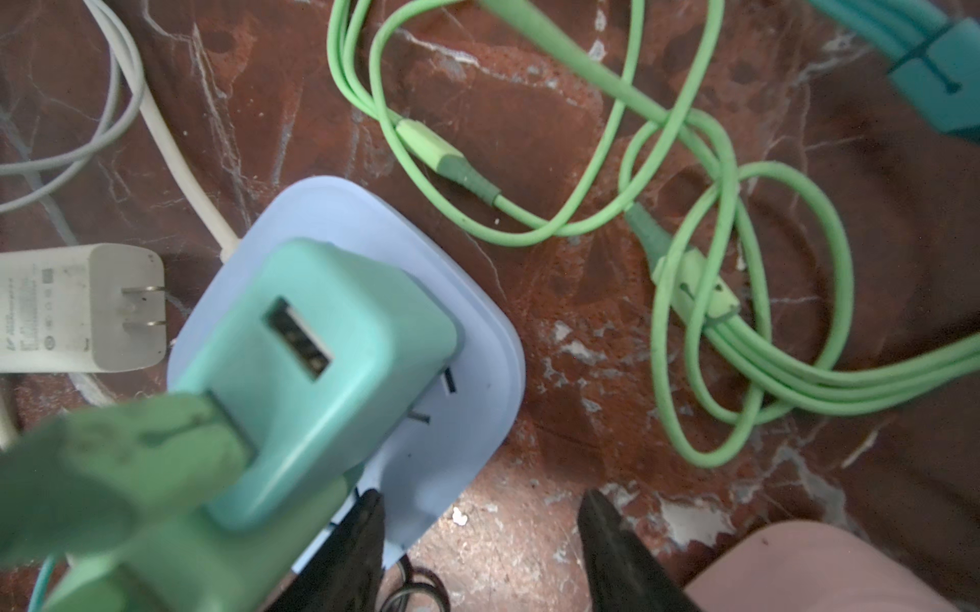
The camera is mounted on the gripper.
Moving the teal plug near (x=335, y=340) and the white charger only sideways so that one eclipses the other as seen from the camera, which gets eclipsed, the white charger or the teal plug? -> the white charger
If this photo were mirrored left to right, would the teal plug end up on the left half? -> no
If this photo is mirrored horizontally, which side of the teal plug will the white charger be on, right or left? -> right
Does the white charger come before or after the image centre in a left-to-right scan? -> before
